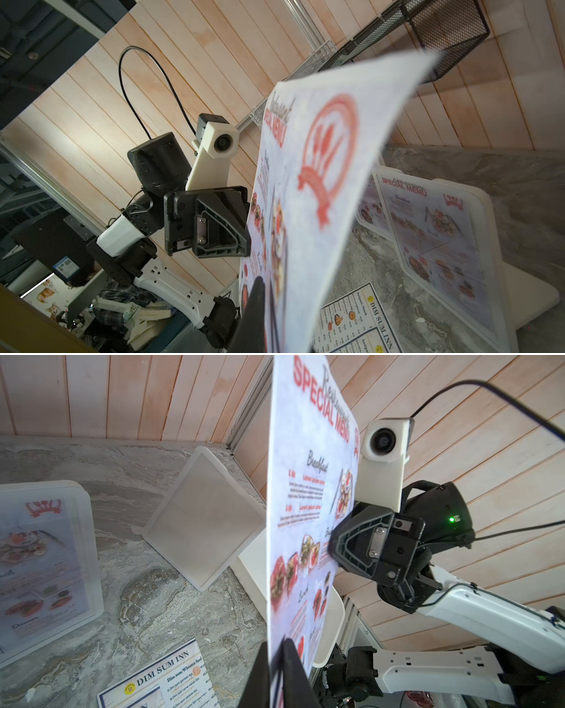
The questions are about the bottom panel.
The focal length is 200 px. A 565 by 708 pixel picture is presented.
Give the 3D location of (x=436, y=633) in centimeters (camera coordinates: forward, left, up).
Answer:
(64.4, -51.7, -30.0)

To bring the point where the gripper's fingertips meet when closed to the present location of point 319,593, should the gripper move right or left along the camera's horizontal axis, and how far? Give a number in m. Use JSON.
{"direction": "right", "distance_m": 0.031}

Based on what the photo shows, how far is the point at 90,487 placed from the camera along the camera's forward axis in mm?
380

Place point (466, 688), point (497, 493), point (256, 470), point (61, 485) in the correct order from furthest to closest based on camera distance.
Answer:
point (256, 470), point (497, 493), point (466, 688), point (61, 485)

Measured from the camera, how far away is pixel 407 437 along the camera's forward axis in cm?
16.7

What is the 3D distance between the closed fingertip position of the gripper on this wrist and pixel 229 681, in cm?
35.2

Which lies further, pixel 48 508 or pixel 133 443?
pixel 133 443

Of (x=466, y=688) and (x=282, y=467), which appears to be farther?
(x=466, y=688)

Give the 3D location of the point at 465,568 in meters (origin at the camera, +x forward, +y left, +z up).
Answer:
(0.565, -0.539, -0.090)

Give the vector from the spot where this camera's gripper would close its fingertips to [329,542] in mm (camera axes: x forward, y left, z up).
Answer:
(59, -41, 45)

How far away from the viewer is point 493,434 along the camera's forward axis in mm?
463

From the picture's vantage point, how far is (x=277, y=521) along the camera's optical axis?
0.072 metres

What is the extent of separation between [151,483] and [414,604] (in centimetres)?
55.7

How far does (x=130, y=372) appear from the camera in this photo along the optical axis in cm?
40.7

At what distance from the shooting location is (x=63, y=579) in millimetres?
219

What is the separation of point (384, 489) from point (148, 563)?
1.342 feet

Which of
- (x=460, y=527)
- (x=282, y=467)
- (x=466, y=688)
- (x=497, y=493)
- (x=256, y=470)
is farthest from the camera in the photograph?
(x=256, y=470)

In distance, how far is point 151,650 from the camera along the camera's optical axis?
32.0 cm

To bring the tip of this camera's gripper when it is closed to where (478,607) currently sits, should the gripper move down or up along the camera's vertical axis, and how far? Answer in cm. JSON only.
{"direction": "down", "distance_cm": 4.0}

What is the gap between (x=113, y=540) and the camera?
0.362 meters

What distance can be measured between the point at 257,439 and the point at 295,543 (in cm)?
73.3

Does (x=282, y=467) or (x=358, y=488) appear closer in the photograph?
(x=282, y=467)

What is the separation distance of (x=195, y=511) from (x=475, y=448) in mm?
663

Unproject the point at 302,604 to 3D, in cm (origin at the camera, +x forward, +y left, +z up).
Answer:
(11.4, -1.5, -3.8)

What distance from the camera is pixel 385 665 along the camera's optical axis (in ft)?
1.331

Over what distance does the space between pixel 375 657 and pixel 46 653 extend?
21.61 inches

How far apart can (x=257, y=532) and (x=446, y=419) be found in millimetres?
548
